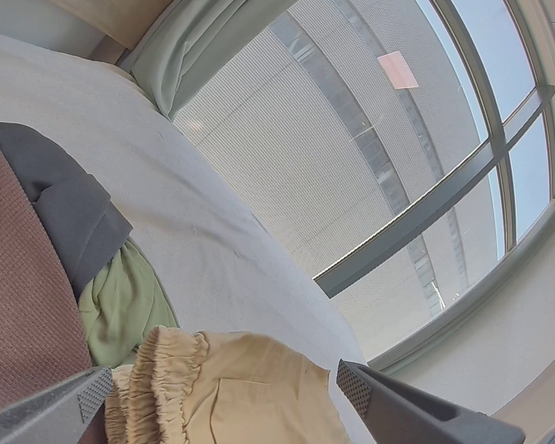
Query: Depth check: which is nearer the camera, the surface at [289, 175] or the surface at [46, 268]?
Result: the surface at [46, 268]
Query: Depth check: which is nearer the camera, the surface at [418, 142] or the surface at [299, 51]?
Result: the surface at [299, 51]
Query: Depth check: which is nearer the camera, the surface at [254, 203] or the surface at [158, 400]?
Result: the surface at [158, 400]
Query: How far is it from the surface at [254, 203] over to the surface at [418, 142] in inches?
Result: 39.8 inches
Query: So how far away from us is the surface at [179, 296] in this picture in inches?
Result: 9.6 inches
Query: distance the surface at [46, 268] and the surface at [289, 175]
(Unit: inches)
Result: 46.1 inches
